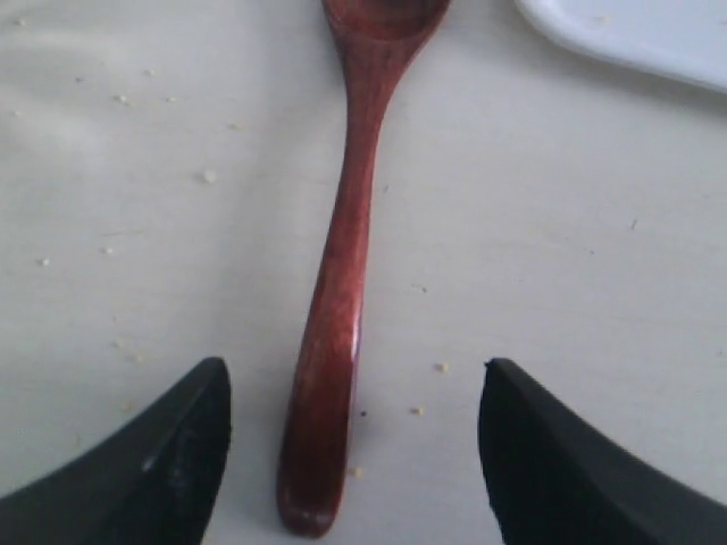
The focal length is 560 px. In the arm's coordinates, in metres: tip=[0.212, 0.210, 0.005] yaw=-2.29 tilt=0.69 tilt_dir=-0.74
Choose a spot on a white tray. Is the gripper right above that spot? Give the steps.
White tray: at (673, 39)
Where the gripper would land: (356, 401)
Error right in the picture ≈ 0.103 m
Error up in the picture ≈ 0.118 m
Picture right, in the arm's axes = (cos(yaw), sin(yaw)) = (cos(-2.29), sin(-2.29)) = (-0.659, -0.752)
Picture up, in the arm's axes = (-sin(yaw), cos(yaw)) = (0.752, -0.659)
Move = error right × picture right + error up × picture up = 0.103 × (-0.659, -0.752) + 0.118 × (0.752, -0.659) = (0.021, -0.155) m
New position = tip + move = (0.212, 0.210) + (0.021, -0.155) = (0.233, 0.055) m
Distance to move = √(0.021² + (-0.155)²) = 0.156 m
Lined up (within 0.02 m)? 0.156 ≥ 0.02, so no
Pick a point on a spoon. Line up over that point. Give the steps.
Spoon: at (379, 34)
Where the gripper would land: (356, 401)
Error right in the picture ≈ 0.006 m
Error up in the picture ≈ 0.109 m
Picture right, in the arm's axes = (cos(yaw), sin(yaw)) = (cos(-2.29), sin(-2.29)) = (-0.659, -0.752)
Picture up, in the arm's axes = (-sin(yaw), cos(yaw)) = (0.752, -0.659)
Move = error right × picture right + error up × picture up = 0.006 × (-0.659, -0.752) + 0.109 × (0.752, -0.659) = (0.078, -0.076) m
New position = tip + move = (0.212, 0.210) + (0.078, -0.076) = (0.290, 0.134) m
Distance to move = √(0.078² + (-0.076)²) = 0.109 m
Lined up before moving (within 0.02 m)? 0.109 ≥ 0.02, so no
